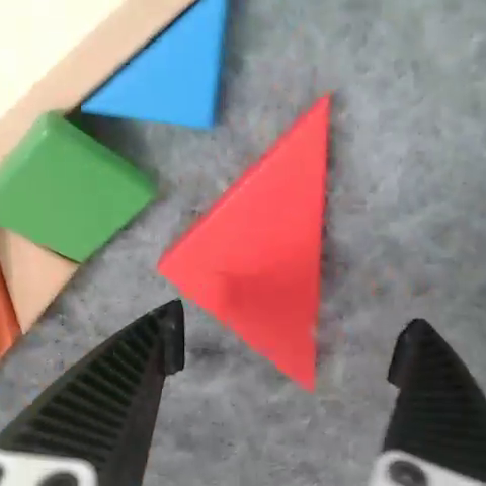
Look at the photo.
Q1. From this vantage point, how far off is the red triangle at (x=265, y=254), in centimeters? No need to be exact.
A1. 14 cm or so.

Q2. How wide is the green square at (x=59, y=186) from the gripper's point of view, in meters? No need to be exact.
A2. Somewhere near 0.04 m.

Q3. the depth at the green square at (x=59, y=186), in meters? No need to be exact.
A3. The green square at (x=59, y=186) sits about 0.12 m away.

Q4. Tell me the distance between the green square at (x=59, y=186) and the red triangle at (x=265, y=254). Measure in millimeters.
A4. 62 mm

